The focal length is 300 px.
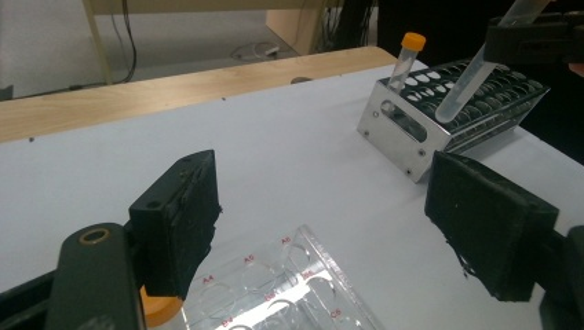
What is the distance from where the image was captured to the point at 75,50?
1.62 metres

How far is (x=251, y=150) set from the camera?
1.068ft

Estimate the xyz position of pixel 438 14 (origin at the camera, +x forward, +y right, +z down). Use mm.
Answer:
(1126, 565, -571)

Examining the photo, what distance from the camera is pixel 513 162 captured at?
1.291 feet

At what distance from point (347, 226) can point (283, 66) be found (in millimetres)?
325

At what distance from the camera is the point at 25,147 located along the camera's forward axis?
276mm

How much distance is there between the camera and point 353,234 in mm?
273

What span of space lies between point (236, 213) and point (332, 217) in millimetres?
90

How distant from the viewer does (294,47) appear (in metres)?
2.04

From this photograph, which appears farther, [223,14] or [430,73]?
[223,14]

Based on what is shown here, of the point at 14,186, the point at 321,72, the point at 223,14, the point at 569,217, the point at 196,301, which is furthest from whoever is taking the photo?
the point at 223,14

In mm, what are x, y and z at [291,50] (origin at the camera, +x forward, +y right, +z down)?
(2047, 7, -785)

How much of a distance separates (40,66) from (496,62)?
1920 mm

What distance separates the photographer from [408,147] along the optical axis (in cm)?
32.6

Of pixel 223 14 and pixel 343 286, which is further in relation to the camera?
pixel 223 14

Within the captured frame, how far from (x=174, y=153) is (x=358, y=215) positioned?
0.638 feet

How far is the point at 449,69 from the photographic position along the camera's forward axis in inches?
15.14

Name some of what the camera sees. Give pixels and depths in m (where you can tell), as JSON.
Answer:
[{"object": "metal tube rack", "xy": [397, 131], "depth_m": 0.331}, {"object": "clear well plate", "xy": [288, 288]}]
